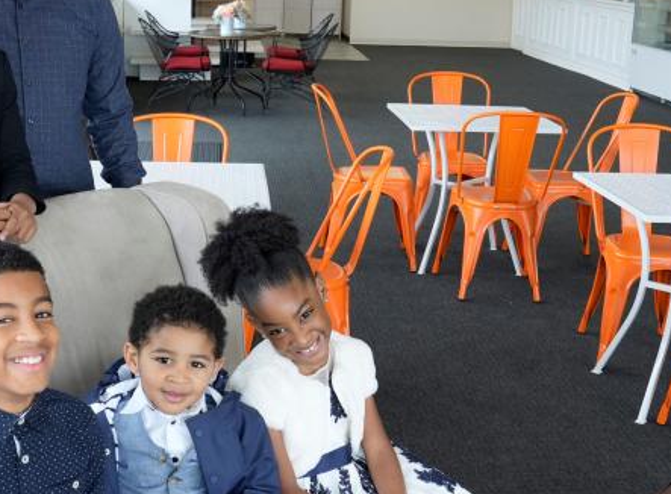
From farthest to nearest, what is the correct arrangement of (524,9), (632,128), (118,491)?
(524,9)
(632,128)
(118,491)

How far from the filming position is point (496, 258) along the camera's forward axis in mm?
5970

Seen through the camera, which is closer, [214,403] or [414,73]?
[214,403]

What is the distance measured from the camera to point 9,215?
2063mm

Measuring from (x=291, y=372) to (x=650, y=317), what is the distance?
338cm

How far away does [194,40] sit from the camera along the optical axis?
12.0 metres

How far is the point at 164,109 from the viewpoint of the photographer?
10.5 metres

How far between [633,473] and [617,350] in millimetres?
1177

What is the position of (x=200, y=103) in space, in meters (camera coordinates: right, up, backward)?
(-1.35, 1.42, -11.10)

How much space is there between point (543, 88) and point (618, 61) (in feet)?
3.35

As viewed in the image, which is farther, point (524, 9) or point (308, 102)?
point (524, 9)

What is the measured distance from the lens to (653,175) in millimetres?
4510

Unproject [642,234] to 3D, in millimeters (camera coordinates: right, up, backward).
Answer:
(1042, 42, -3978)

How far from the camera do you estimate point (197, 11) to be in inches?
594

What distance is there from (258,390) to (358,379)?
0.21 m

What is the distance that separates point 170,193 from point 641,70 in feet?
35.1

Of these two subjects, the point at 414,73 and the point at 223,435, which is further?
the point at 414,73

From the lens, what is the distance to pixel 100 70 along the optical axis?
284cm

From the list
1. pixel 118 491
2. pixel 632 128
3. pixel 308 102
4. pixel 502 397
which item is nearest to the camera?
pixel 118 491

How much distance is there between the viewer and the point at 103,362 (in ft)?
7.33

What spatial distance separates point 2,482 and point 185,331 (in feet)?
1.35

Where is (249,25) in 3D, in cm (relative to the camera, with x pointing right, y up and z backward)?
(-86, 219, -1108)

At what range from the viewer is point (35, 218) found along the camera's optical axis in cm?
219
